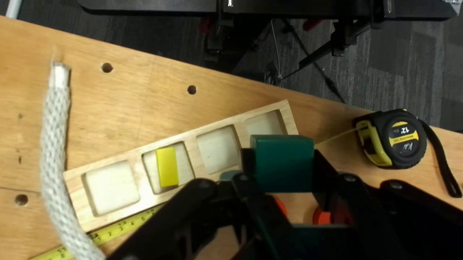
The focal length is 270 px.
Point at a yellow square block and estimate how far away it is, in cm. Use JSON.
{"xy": [167, 167], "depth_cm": 22.2}
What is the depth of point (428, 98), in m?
1.461
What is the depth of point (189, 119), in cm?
25.9
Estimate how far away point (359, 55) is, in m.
1.369
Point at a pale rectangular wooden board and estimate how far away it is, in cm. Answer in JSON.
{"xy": [195, 155], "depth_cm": 24.5}
